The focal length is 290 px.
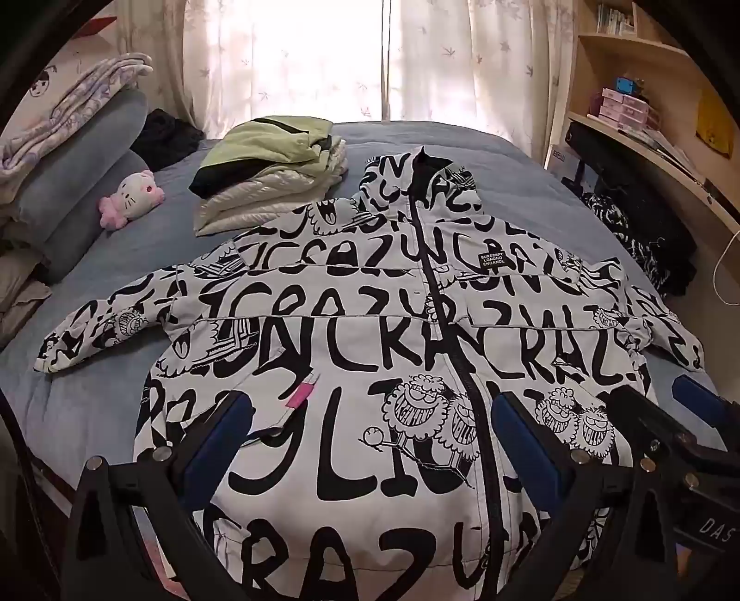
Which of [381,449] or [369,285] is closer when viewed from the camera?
[381,449]

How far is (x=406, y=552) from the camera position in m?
0.145

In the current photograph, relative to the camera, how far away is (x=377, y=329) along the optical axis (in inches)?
12.61

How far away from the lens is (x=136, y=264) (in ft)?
1.472

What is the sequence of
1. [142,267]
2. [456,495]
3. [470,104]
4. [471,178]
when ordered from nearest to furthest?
[456,495] < [142,267] < [471,178] < [470,104]

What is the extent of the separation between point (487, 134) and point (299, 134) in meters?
1.011

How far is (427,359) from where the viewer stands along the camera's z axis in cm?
28.8

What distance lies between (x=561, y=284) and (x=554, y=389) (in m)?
0.195

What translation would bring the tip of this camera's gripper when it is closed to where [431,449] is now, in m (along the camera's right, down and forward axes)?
(0.050, 0.073, 0.073)

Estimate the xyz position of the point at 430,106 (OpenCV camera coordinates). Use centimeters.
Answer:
(29.7, -100.4, 107.4)

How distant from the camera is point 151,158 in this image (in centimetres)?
83.0

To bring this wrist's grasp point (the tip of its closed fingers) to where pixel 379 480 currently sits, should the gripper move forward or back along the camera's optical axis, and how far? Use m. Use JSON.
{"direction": "forward", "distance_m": 0.058}

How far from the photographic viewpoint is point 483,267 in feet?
1.384

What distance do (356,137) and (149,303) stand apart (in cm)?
92.1

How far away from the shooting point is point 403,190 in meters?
0.555

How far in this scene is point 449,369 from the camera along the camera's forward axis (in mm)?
278

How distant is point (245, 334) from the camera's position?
1.029ft

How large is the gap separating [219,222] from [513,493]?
2.047 feet

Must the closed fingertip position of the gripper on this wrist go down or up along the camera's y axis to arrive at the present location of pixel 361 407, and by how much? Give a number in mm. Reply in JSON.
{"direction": "down", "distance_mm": 48}

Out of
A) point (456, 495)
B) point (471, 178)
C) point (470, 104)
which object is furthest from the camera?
point (470, 104)

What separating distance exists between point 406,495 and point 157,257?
0.600 metres

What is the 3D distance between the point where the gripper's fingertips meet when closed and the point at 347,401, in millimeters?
127

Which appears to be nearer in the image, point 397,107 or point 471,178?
point 471,178

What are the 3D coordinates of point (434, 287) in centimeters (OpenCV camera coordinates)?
(9.1, -3.7, 38.4)

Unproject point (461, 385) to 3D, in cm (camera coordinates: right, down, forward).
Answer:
(8.8, 6.8, 25.5)

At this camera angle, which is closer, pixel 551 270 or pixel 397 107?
pixel 551 270

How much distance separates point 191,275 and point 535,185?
87.6cm
